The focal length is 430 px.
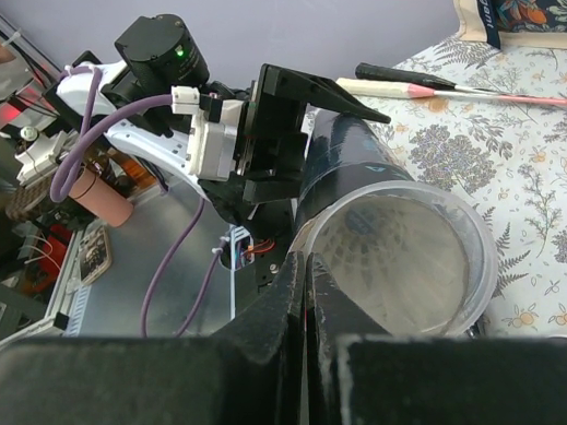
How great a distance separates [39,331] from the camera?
2.707ft

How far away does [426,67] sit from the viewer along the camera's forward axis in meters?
0.72

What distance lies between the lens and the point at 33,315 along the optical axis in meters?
2.32

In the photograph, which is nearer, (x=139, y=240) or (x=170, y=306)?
(x=170, y=306)

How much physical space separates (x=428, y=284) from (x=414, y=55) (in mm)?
750

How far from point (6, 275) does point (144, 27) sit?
9.451ft

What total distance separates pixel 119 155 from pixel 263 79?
2.321ft

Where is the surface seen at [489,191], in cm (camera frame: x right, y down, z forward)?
(25.5, -2.6, 51.1)

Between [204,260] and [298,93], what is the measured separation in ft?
1.44

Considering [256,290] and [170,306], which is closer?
[256,290]

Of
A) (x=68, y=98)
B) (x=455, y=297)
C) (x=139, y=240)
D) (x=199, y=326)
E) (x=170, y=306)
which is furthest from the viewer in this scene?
(x=139, y=240)

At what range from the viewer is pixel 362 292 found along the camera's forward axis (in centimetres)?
16.5

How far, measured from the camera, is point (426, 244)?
0.16 meters

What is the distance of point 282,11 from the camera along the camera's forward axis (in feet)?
2.42

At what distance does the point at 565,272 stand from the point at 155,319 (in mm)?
580

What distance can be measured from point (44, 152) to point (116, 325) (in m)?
0.85

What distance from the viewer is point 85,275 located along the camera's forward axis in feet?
2.90

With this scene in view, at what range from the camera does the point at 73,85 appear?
21.91 inches

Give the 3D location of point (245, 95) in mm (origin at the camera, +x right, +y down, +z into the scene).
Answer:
(-33, -102, 376)

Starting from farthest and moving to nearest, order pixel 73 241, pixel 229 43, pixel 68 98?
1. pixel 73 241
2. pixel 229 43
3. pixel 68 98

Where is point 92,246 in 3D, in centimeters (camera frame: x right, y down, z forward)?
(-40.8, 7.2, 93.9)

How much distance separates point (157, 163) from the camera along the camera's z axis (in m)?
0.63

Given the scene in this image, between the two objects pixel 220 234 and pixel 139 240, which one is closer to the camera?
pixel 220 234
